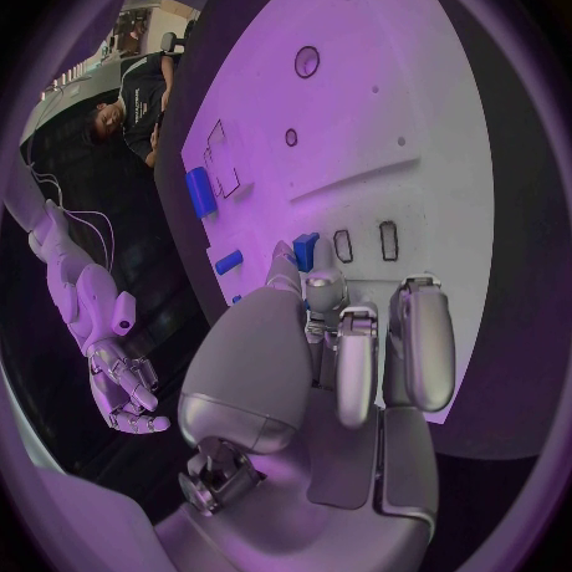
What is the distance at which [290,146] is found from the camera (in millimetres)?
117

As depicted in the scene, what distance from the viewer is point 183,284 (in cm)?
98.9

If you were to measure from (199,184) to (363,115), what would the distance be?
0.205m

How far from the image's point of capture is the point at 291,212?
0.145m

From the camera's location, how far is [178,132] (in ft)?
0.704

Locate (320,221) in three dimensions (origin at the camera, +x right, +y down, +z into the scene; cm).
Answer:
(2.7, -4.1, 12.8)

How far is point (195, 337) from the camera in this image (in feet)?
3.586

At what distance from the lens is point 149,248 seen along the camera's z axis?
81.8 centimetres

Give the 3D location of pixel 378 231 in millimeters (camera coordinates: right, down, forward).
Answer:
(63, -30, 102)

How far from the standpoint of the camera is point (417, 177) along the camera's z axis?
0.247ft

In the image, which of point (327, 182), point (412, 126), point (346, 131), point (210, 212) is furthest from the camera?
point (210, 212)

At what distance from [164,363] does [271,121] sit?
51.57 inches

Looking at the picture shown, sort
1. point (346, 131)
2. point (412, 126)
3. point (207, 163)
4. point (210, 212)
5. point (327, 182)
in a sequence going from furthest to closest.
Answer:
point (210, 212)
point (207, 163)
point (327, 182)
point (346, 131)
point (412, 126)

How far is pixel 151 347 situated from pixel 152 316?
7.07 inches

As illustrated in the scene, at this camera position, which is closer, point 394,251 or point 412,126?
point 412,126

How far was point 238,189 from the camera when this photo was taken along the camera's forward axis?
15.4 centimetres

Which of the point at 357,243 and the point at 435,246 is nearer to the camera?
the point at 435,246

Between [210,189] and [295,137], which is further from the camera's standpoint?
[210,189]

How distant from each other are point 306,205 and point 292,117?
0.195ft

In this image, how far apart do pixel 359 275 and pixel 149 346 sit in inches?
50.72

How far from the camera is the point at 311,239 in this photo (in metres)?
0.127

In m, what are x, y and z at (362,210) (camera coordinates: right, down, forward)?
(0.053, -0.042, 0.105)

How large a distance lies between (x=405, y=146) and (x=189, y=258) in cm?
45.4
